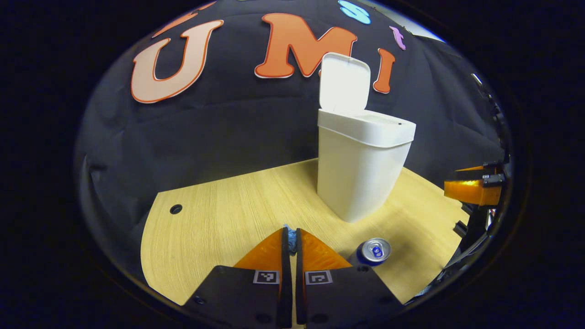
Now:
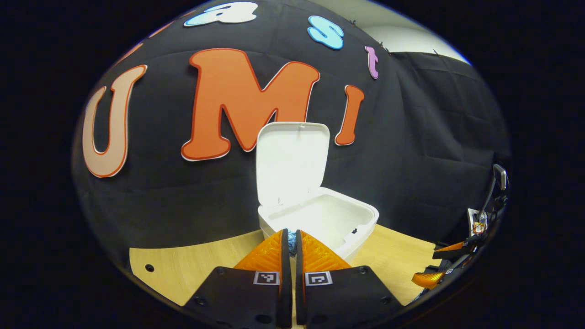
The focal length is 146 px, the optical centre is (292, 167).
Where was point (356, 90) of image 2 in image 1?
[388, 53]
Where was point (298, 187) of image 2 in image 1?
[348, 105]
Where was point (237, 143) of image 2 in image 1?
[299, 70]
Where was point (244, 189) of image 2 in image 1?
[299, 113]
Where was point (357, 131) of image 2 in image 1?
[391, 85]
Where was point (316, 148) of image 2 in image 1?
[361, 80]
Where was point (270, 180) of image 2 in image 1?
[329, 92]
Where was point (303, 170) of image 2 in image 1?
[352, 92]
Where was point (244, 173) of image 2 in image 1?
[300, 98]
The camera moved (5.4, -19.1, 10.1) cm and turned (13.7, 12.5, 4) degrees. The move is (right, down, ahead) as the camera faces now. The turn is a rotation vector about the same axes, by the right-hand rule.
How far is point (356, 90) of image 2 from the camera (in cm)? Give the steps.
Match in image 1: (388, 53)
Lens distortion: too large to triangulate
Depth ≈ 54.6 cm
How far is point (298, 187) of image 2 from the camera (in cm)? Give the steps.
Match in image 1: (348, 105)
Lens distortion: too large to triangulate
Depth ≈ 38.5 cm
